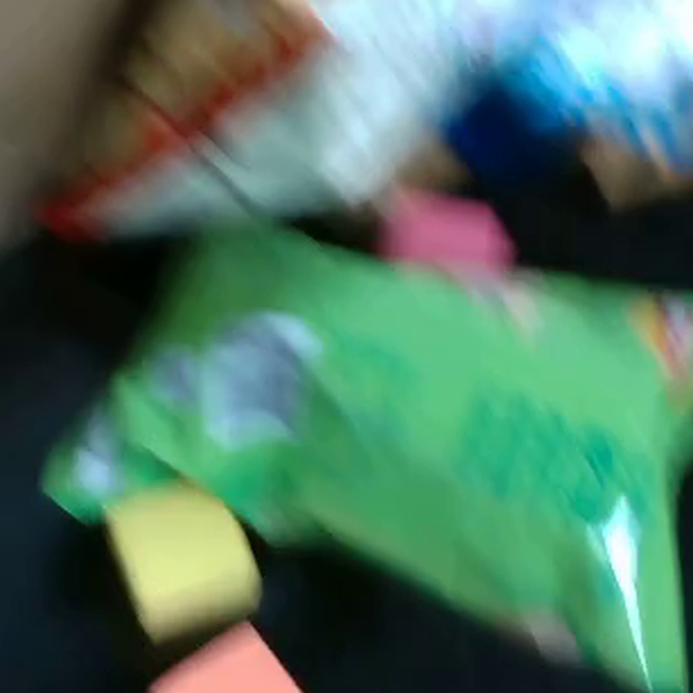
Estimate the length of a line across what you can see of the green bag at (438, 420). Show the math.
Real size ~ 16.8 cm
Endpoints: (145, 328), (677, 496)
Apparent size = sqrt((677 - 145)**2 + (496 - 328)**2) = 558 px
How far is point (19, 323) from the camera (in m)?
0.472
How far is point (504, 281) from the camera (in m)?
0.491
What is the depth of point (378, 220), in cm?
48.4
